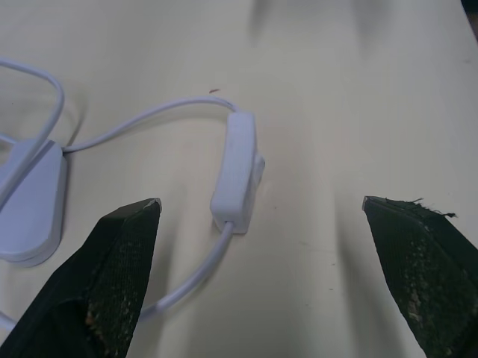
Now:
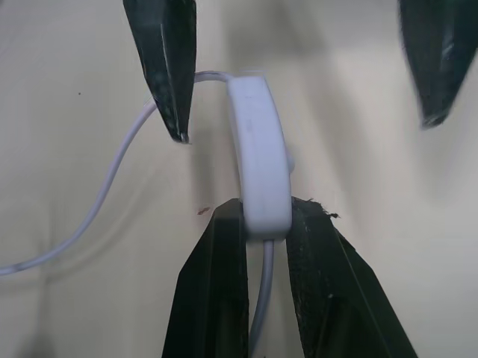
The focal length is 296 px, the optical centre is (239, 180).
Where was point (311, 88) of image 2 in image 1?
[330, 29]
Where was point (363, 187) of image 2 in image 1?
[349, 97]
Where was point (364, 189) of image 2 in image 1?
[349, 98]
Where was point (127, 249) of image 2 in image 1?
[147, 106]
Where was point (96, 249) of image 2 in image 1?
[122, 103]
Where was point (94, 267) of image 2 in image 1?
[117, 114]
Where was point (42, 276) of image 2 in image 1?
[74, 114]
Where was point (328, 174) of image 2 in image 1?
[324, 85]
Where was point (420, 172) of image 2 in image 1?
[398, 95]
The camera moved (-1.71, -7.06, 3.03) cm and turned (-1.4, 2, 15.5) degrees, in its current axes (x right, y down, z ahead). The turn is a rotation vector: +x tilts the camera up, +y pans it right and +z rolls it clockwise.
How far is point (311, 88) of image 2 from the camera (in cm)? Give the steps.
In image 1: (330, 29)
Lens distortion: small
Corrected for the turn = (330, 29) rotated by (1.4, -2, -15.5) degrees = (275, 3)
Parallax in y = 3 - 88 = -85 px
Pixels from centre = 3 - 180 = -177 px
Depth = (focal length × move down - pixels from centre × move ahead) / parallax = (296 × (-7.06) - (-177) × 3.03) / (-85) = (-2089.76 - (-536.31)) / (-85) = -1553.45 / (-85) = 18.3 cm
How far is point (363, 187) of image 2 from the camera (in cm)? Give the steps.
In image 1: (349, 97)
Lens distortion: small
Corrected for the turn = (349, 97) rotated by (1.4, -2, -15.5) degrees = (311, 65)
Parallax in y = 65 - 187 = -122 px
Pixels from centre = 65 - 180 = -115 px
Depth = (focal length × move down - pixels from centre × move ahead) / parallax = (296 × (-7.06) - (-115) × 3.03) / (-122) = (-2089.76 - (-348.45)) / (-122) = -1741.31 / (-122) = 14.3 cm
